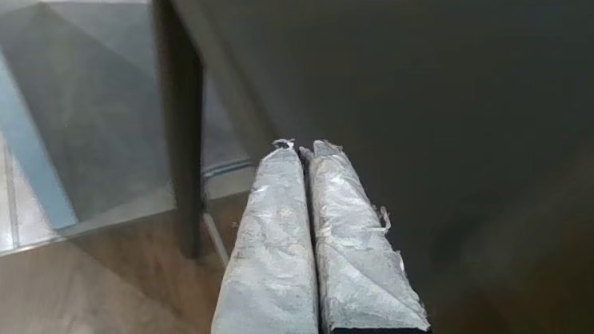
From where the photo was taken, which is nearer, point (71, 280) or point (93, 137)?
point (71, 280)

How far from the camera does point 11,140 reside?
631 mm

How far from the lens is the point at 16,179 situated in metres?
0.864

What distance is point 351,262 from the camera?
0.314ft

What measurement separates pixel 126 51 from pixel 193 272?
0.531 metres

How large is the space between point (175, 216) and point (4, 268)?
0.280 meters

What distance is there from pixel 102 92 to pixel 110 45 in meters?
0.136

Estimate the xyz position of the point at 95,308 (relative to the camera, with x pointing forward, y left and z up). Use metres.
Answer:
(0.754, 0.307, -0.214)

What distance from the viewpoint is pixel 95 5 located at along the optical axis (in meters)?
1.159

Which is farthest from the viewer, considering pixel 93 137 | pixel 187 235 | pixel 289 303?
pixel 93 137

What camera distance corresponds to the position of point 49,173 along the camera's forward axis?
70.7 centimetres

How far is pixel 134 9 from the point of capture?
1163 millimetres

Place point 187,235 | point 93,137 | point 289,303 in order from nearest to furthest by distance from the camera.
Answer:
point 289,303 < point 187,235 < point 93,137

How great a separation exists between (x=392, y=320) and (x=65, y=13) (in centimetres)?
122.9

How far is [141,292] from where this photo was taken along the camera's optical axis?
0.778 meters

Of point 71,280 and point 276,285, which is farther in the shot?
point 71,280

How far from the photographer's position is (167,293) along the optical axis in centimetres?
78.5

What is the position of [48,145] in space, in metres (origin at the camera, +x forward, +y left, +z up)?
(0.693, 0.345, 0.031)

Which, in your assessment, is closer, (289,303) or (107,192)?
(289,303)

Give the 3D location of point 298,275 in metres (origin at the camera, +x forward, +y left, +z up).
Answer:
(0.093, 0.000, -0.020)

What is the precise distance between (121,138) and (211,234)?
0.266 metres

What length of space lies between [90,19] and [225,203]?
56.5 cm

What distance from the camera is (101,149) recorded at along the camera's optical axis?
0.927m
